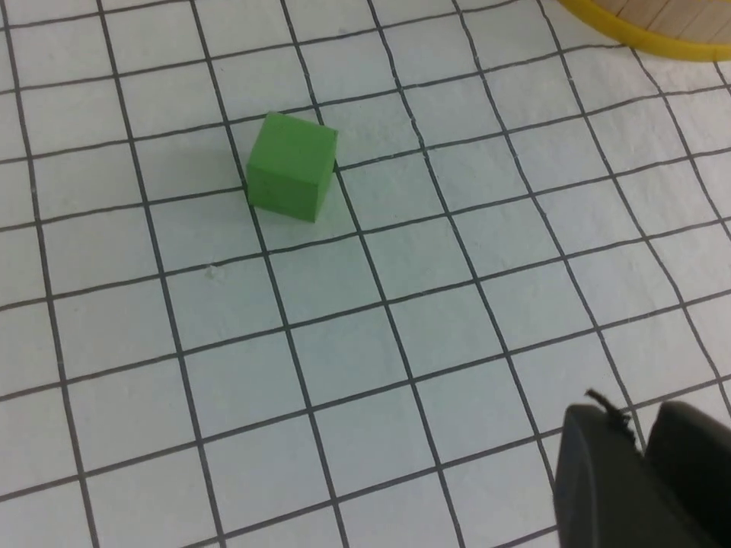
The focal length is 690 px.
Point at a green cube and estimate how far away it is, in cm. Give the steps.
Pixel: (292, 166)
Edge pixels: (278, 213), (304, 119)
Apparent span = √((304 - 278)² + (213 - 119)²) = 98 px
Real span ≈ 4.9 cm
Depth = focal length · real span / apparent span = 690 · 4.9 / 98 = 34.5 cm
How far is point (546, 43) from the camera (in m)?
0.415
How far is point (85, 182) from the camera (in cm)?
35.0
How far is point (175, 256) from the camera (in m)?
0.344
